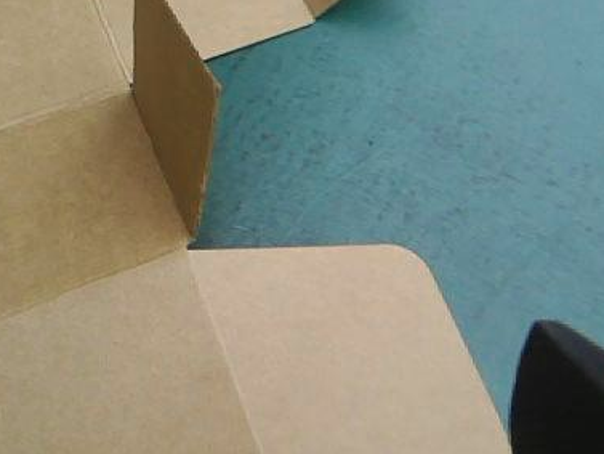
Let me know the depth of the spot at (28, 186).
~14.3in
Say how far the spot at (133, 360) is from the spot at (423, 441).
~5.0in
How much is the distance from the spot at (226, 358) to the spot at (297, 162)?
~3.9in
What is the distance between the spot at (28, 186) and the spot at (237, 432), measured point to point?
~5.8in
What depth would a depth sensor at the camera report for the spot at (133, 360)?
~13.4in
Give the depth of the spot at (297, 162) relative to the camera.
~15.1in
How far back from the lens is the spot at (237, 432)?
~13.2in
